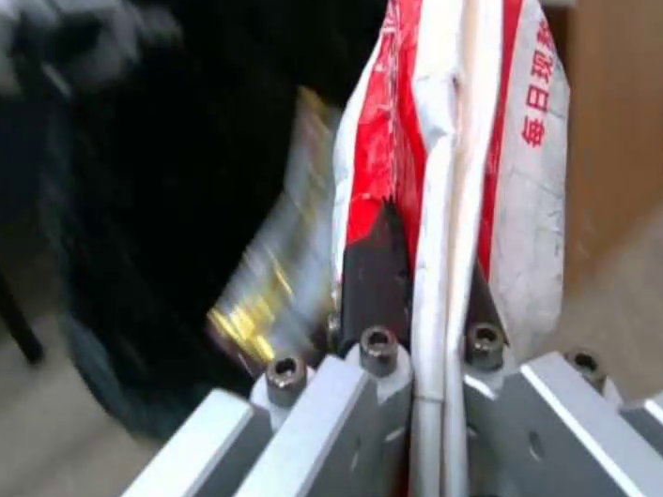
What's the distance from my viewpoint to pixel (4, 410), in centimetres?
71.5
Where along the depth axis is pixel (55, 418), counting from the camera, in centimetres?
67.7
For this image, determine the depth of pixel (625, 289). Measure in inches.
22.6
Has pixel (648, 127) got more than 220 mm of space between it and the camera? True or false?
true
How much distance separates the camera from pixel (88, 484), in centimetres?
58.0
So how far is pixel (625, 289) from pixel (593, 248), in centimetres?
8.8
